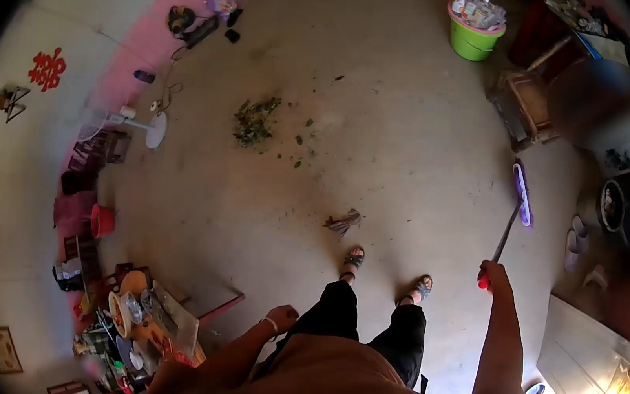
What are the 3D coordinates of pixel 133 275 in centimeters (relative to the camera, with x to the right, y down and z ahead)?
(-112.4, 45.2, 111.5)

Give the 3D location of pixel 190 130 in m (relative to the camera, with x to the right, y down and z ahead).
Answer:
(-1.099, -0.600, 1.879)

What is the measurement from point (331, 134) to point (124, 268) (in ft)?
8.944

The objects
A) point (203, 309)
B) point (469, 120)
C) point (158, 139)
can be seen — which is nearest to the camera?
point (469, 120)

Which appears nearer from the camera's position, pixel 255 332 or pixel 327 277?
pixel 255 332

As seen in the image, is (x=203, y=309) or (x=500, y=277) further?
(x=203, y=309)

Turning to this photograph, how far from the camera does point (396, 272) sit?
45.17 inches

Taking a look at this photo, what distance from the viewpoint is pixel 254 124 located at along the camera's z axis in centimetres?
159.4

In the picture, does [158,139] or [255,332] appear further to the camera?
[158,139]

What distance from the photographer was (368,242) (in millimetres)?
1235

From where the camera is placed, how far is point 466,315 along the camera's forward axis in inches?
38.97

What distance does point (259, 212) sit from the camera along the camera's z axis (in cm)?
150.9

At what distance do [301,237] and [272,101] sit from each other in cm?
94.2

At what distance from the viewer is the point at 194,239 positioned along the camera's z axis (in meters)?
1.683

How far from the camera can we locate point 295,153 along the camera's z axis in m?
1.457

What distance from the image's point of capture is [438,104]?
1211mm

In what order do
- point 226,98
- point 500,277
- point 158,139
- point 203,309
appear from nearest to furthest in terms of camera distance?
point 500,277 < point 203,309 < point 226,98 < point 158,139

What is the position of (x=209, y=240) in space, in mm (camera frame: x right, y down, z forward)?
(-785, 310, 1640)

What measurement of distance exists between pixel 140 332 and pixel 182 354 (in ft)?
1.441

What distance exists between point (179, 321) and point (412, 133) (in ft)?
5.045

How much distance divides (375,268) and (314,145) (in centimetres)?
77.9

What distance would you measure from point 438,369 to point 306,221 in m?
1.181

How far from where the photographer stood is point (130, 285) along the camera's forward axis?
3.478 feet
